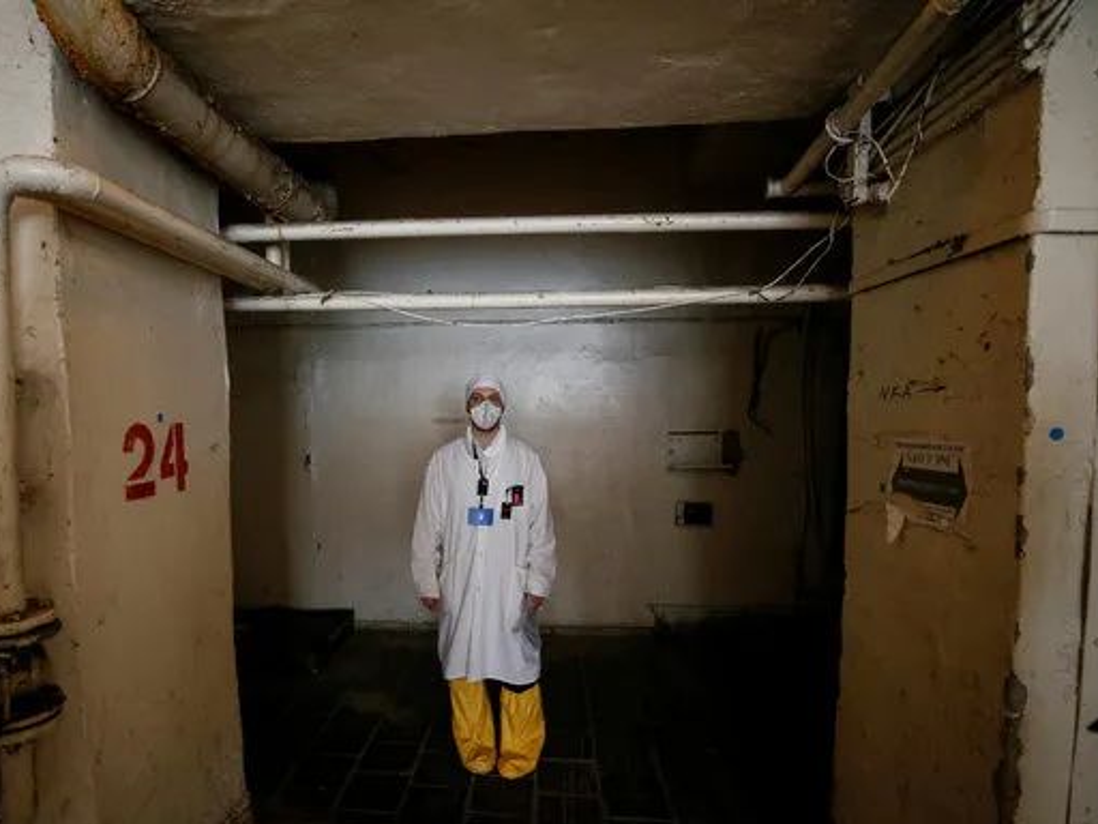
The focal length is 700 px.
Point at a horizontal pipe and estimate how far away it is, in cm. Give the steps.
Position in the image: (537, 299)
Endpoints: (228, 307), (846, 295)
Size in pixels = √((846 - 228)² + (307 - 295)²) = 618 px
Actual size ≈ 281.2 cm
Depth = focal length · actual size / size in pixels = 700 · 281.2 / 618 = 318.5 cm
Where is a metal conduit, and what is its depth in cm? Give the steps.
Position in the image: (539, 226)
Endpoints: (221, 230), (831, 217)
Size in pixels = √((831 - 221)² + (230 - 217)²) = 610 px
Actual size ≈ 254.4 cm
Depth = focal length · actual size / size in pixels = 700 · 254.4 / 610 = 291.9 cm
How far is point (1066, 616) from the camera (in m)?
2.016
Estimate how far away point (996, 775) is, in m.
2.076
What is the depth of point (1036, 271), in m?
1.976
